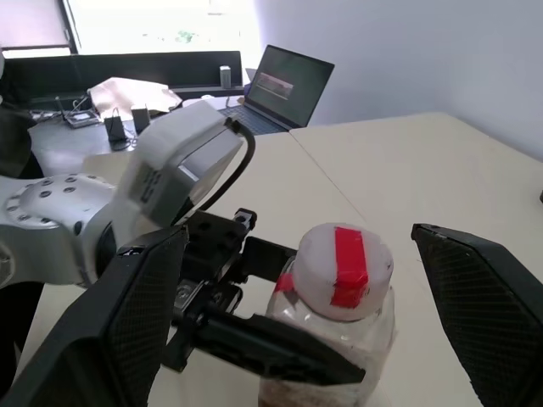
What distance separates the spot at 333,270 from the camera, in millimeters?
~123 mm
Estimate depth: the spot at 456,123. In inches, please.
~28.1 in
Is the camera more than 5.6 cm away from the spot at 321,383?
yes
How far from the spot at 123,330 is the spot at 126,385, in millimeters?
~11 mm
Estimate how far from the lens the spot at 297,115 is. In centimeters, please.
~95.1 cm
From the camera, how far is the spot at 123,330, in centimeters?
~6.1 cm
